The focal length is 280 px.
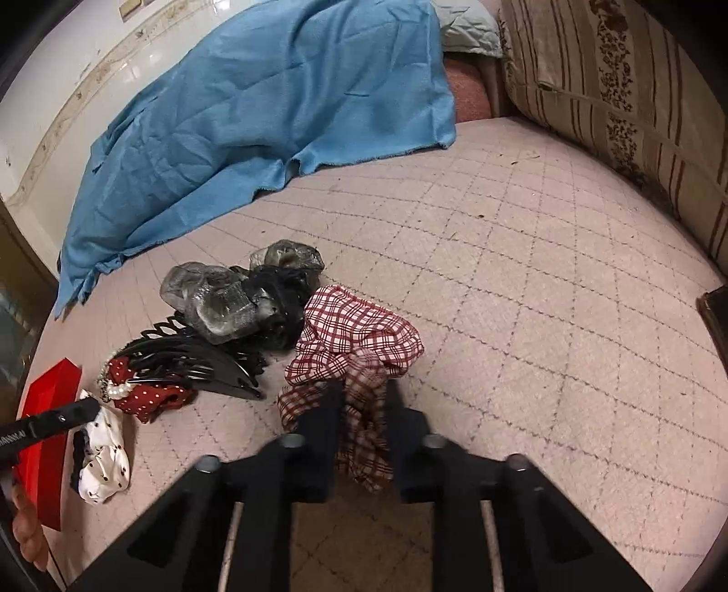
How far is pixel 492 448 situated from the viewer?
10.2 centimetres

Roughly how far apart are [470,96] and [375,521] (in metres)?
0.555

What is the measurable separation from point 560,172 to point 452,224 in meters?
0.166

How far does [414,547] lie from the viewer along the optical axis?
0.275ft

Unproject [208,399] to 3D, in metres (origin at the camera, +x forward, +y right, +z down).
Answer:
(0.162, -0.101, 0.057)

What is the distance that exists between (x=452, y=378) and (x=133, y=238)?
594mm

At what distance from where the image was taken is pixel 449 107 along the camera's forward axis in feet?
0.958

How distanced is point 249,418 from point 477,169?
0.297 metres

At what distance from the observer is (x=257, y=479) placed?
61 millimetres

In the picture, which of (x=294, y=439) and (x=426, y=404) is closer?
(x=294, y=439)

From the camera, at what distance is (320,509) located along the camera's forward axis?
0.105 m

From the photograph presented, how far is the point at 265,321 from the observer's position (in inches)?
5.31

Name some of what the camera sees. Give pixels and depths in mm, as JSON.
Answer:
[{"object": "red-and-white checked scrunchie", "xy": [355, 337], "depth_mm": 119}, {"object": "grey-black sheer scrunchie", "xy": [237, 301], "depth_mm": 134}, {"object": "black hair comb", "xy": [200, 360], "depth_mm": 140}]

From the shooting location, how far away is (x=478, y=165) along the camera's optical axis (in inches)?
9.72

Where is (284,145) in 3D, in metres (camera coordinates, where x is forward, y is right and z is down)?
(0.352, -0.112, -0.252)

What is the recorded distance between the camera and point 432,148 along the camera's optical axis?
301 mm

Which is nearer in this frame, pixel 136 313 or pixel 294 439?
pixel 294 439

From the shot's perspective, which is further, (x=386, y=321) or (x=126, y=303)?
(x=126, y=303)
